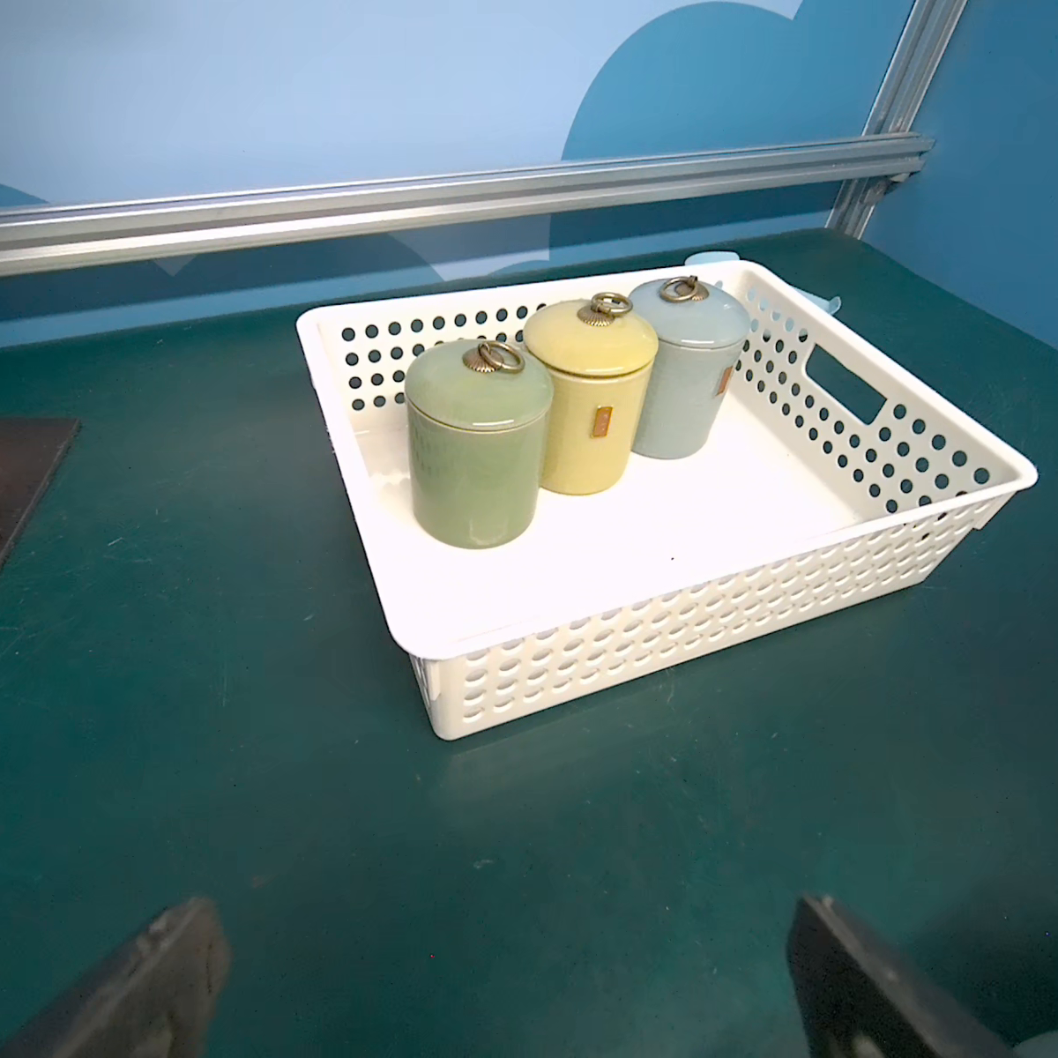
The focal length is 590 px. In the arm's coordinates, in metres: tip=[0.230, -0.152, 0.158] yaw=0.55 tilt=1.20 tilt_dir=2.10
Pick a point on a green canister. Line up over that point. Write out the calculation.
Green canister: at (480, 394)
Where the gripper would land: (480, 1036)
Error right in the picture ~ -0.009 m
Error up in the picture ~ 0.233 m
Picture right, in the arm's axes = (cos(yaw), sin(yaw)) = (cos(0.55), sin(0.55)) = (0.853, 0.523)
Picture up, in the arm's axes = (-sin(yaw), cos(yaw)) = (-0.523, 0.853)
Move = error right * picture right + error up * picture up = -0.009 * (0.853, 0.523) + 0.233 * (-0.523, 0.853) = (-0.130, 0.194) m
New position = tip + move = (0.230, -0.152) + (-0.130, 0.194) = (0.100, 0.042) m
Distance to move = sqrt((-0.130)**2 + 0.194**2) = 0.234 m
Lined up already (within 0.02 m)? 0.234 >= 0.02, so no
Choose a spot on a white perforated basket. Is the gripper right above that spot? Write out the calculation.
White perforated basket: at (763, 494)
Where the gripper would land: (480, 1036)
Error right in the picture ~ 0.181 m
Error up in the picture ~ 0.274 m
Picture right, in the arm's axes = (cos(yaw), sin(yaw)) = (cos(0.55), sin(0.55)) = (0.853, 0.523)
Picture up, in the arm's axes = (-sin(yaw), cos(yaw)) = (-0.523, 0.853)
Move = error right * picture right + error up * picture up = 0.181 * (0.853, 0.523) + 0.274 * (-0.523, 0.853) = (0.011, 0.328) m
New position = tip + move = (0.230, -0.152) + (0.011, 0.328) = (0.241, 0.176) m
Distance to move = sqrt(0.011**2 + 0.328**2) = 0.328 m
Lined up (within 0.02 m)? 0.328 >= 0.02, so no
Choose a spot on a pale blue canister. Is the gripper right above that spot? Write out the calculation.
Pale blue canister: at (698, 321)
Where the gripper would land: (480, 1036)
Error right in the picture ~ 0.117 m
Error up in the picture ~ 0.312 m
Picture right, in the arm's axes = (cos(yaw), sin(yaw)) = (cos(0.55), sin(0.55)) = (0.853, 0.523)
Picture up, in the arm's axes = (-sin(yaw), cos(yaw)) = (-0.523, 0.853)
Move = error right * picture right + error up * picture up = 0.117 * (0.853, 0.523) + 0.312 * (-0.523, 0.853) = (-0.063, 0.327) m
New position = tip + move = (0.230, -0.152) + (-0.063, 0.327) = (0.167, 0.175) m
Distance to move = sqrt((-0.063)**2 + 0.327**2) = 0.333 m
Lined up (within 0.02 m)? 0.333 >= 0.02, so no
